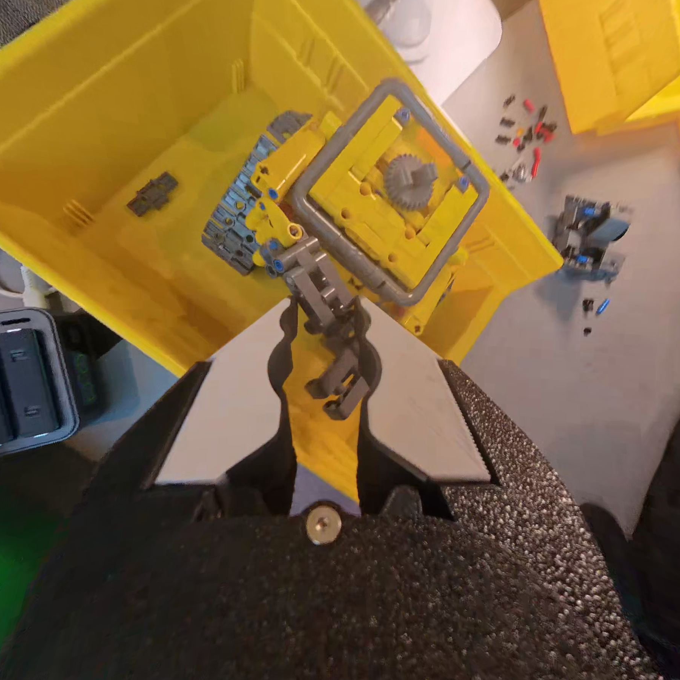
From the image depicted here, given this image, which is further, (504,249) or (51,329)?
(504,249)

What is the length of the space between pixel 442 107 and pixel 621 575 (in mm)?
563

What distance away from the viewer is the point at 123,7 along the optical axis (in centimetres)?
13.3

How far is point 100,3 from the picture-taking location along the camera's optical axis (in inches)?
4.92

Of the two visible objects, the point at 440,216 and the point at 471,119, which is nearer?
the point at 440,216

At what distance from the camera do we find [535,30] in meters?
0.345

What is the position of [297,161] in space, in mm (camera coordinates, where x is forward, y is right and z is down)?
(137, -20, -82)

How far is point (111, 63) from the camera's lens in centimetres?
14.5

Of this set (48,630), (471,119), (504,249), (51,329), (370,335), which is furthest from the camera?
(471,119)

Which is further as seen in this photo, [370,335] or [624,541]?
[624,541]

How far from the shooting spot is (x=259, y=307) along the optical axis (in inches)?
9.68

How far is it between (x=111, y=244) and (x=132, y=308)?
0.289ft

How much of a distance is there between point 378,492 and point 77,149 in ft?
0.750

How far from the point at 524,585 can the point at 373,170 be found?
0.160 meters

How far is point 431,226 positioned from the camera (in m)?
0.162

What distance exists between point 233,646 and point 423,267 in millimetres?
154

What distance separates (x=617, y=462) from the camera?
40.1 cm

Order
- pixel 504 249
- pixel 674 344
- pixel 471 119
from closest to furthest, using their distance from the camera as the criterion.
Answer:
1. pixel 504 249
2. pixel 471 119
3. pixel 674 344

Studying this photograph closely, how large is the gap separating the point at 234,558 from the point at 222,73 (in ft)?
0.938

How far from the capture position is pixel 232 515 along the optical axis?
0.062 m

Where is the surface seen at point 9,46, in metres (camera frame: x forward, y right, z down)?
(0.114, -0.132, -0.117)

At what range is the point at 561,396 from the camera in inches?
14.43

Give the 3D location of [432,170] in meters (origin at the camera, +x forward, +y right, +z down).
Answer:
(0.151, 0.046, -0.085)
